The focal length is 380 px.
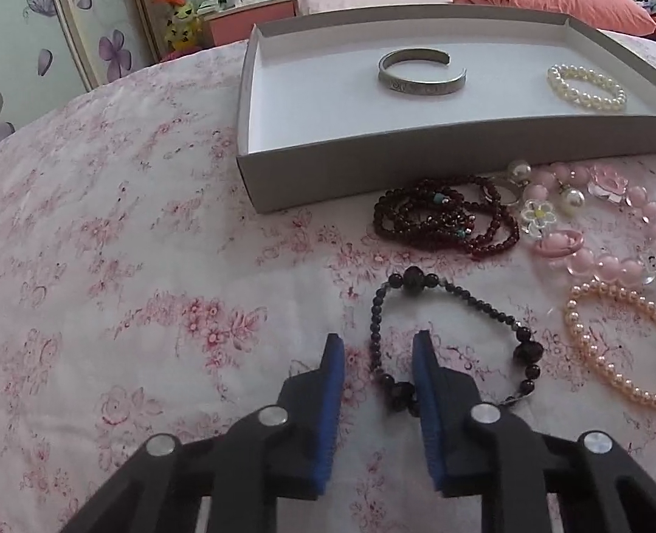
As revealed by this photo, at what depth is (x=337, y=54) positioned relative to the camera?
27.3cm

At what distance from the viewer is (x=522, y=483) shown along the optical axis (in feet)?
0.172

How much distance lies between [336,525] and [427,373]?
57 millimetres

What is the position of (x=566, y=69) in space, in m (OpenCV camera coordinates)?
(0.190, -0.163, 0.228)

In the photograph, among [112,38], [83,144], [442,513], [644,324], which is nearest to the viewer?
[442,513]

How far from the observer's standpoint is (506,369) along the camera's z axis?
0.116 m

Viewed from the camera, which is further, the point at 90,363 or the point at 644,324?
the point at 90,363

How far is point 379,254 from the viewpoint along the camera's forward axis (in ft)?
0.501

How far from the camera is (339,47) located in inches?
11.05

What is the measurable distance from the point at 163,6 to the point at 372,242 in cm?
213.0

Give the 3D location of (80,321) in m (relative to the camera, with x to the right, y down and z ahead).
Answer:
(-0.122, 0.027, 0.152)

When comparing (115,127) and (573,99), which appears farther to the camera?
(115,127)

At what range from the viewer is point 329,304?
0.142 m

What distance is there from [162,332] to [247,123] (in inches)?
4.33

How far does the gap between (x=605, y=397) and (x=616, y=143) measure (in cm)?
15.0

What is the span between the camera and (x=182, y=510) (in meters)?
0.054

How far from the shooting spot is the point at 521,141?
155 millimetres

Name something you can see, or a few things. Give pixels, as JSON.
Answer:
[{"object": "black bead bracelet", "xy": [456, 338]}, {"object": "dark red bead strand", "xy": [444, 217]}, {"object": "peach pearl bracelet", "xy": [633, 347]}, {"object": "pink charm bracelet", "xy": [611, 229]}]
